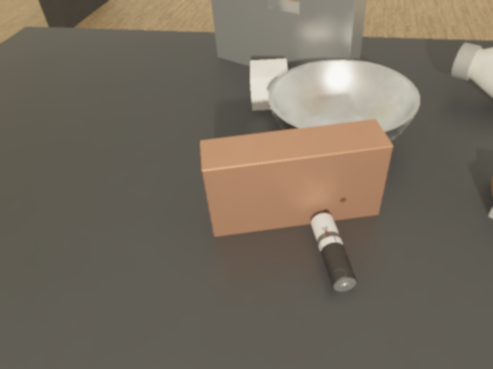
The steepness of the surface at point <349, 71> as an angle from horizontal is 71°.
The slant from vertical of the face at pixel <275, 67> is 90°.
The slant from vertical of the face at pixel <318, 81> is 26°.
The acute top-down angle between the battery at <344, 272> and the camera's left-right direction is 83°.
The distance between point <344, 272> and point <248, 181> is 7.5 cm.
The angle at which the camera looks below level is 42°.
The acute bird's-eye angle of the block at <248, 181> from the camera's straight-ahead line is 87°.
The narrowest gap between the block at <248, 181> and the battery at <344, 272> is 0.4 cm.
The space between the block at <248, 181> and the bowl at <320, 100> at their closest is 0.7 cm.
